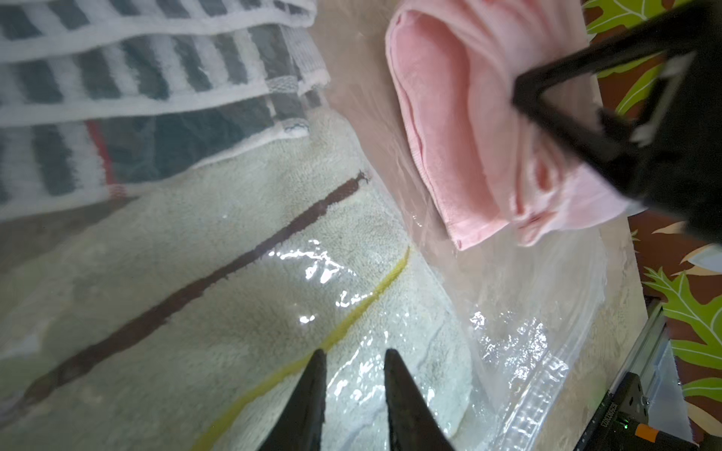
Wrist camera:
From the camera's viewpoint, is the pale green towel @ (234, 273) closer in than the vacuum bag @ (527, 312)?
Yep

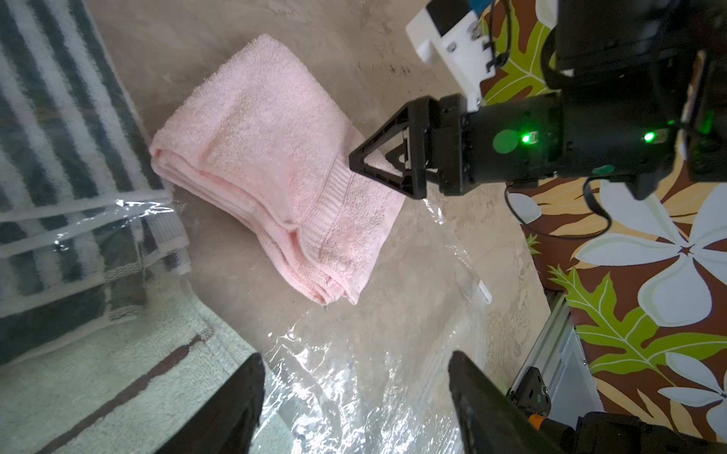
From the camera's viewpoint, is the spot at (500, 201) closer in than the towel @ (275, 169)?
Nope

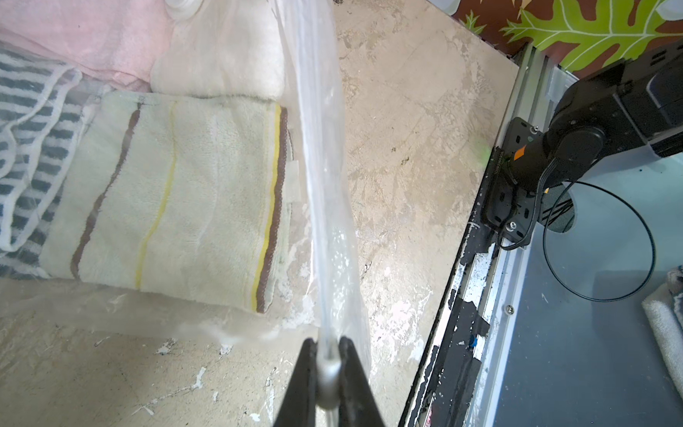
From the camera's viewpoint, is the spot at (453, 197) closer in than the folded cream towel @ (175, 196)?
Nope

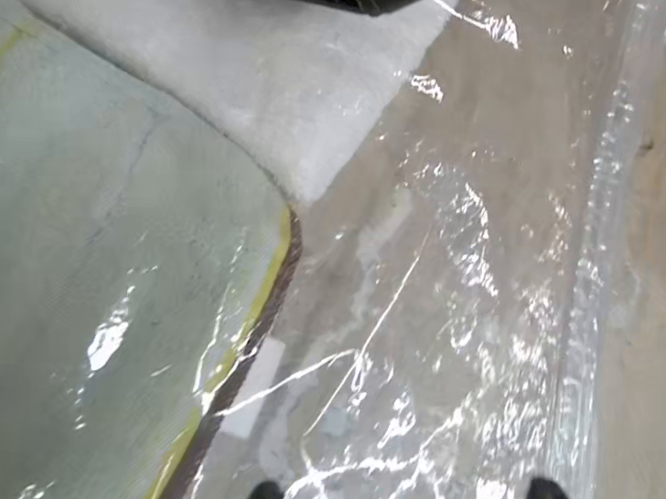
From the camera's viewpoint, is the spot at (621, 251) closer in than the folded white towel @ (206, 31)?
Nope

